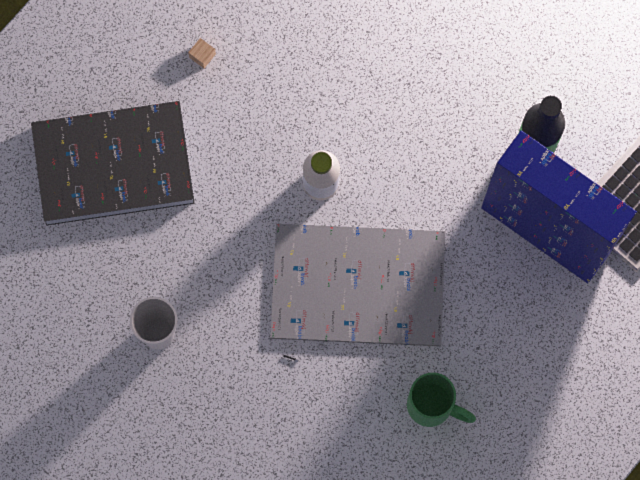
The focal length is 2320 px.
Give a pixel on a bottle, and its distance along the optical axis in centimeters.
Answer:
(545, 122), 323.4 centimeters

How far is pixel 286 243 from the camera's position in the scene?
11.104 ft

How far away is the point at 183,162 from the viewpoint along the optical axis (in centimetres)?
339.0

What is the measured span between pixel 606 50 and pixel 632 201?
237 mm

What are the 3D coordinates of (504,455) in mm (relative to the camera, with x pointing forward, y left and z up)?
(3334, -265, -309)

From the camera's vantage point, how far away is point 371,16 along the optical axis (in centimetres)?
346.8

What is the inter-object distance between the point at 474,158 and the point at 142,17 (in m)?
0.537

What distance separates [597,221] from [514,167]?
0.436ft

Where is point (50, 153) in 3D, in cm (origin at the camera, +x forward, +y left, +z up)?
(339.1, 39.3, 12.6)

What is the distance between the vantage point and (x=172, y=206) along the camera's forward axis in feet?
11.170

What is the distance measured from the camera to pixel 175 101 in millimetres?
3410

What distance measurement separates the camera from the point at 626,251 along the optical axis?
3380mm

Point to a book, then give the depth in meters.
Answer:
(112, 163), 3.389 meters

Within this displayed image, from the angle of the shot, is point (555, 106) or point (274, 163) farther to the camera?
point (274, 163)

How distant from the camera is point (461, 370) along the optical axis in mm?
3359

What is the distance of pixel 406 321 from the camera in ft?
11.031

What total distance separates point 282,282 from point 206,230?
13.7 centimetres

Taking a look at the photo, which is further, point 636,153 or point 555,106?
point 636,153
